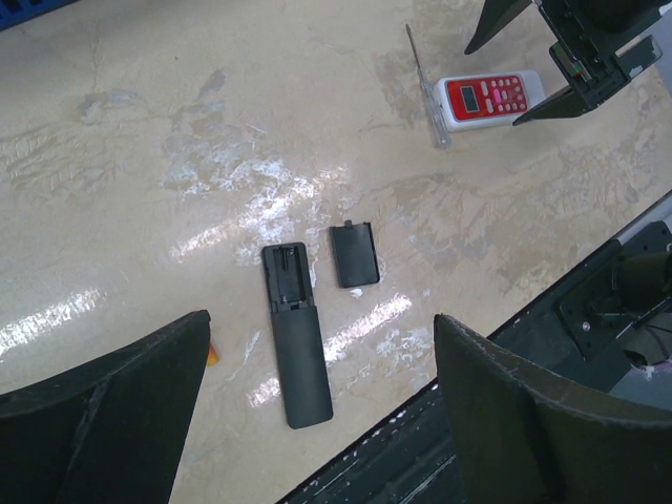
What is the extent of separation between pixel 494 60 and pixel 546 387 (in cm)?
46.2

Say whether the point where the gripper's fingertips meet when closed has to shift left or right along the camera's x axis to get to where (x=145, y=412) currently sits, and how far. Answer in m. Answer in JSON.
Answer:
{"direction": "left", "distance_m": 0.040}

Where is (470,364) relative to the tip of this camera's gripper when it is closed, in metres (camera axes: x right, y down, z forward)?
(0.042, 0.005, -0.040)

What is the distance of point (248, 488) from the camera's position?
318 millimetres

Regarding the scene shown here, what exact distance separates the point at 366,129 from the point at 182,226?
0.19 m

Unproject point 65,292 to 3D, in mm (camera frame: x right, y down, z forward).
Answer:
(-203, 27, 297)

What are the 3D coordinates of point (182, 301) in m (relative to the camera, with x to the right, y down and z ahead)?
(-0.126, 0.037, 0.321)

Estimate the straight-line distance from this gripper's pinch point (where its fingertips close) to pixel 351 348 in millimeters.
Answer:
219

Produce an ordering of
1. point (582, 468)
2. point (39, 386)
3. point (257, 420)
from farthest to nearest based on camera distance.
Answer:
point (257, 420) → point (39, 386) → point (582, 468)

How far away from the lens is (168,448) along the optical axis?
11.2 centimetres

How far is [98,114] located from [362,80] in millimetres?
234

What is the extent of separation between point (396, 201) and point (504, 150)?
14.7 centimetres

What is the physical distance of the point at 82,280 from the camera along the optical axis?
30.2 centimetres

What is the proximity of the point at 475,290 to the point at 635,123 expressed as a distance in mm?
330

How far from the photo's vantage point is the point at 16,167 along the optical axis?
0.30 m

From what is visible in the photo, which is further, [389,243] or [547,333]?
[547,333]

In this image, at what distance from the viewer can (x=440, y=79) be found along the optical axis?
0.42m

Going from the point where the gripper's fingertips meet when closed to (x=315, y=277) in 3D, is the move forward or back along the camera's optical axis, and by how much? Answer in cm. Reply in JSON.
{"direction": "forward", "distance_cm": 20.9}

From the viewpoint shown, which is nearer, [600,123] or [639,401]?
[639,401]

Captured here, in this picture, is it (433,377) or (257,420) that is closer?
(257,420)

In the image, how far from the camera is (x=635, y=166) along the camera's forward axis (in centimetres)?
50.2

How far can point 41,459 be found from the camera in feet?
0.21

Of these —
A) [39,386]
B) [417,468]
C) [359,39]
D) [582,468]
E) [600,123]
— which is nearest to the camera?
[582,468]

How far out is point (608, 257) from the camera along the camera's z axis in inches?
18.15

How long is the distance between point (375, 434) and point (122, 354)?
29.6 centimetres

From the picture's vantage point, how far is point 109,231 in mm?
312

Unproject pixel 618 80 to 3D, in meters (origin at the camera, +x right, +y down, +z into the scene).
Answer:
(0.224, -0.142, 0.328)
